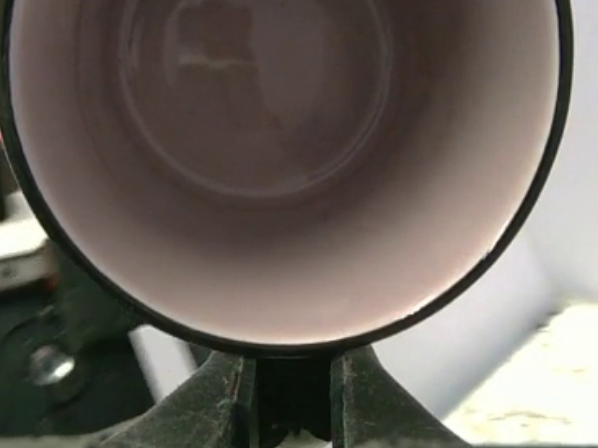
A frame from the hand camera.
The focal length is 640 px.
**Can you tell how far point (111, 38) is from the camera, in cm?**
Maybe 12.5 cm.

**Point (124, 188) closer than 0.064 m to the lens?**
no

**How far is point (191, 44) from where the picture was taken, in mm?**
It's roughly 136 mm from the lens.

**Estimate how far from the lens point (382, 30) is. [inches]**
The depth is 5.4 in.

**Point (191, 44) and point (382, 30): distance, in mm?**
The distance is about 41 mm.

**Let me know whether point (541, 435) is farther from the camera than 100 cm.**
no

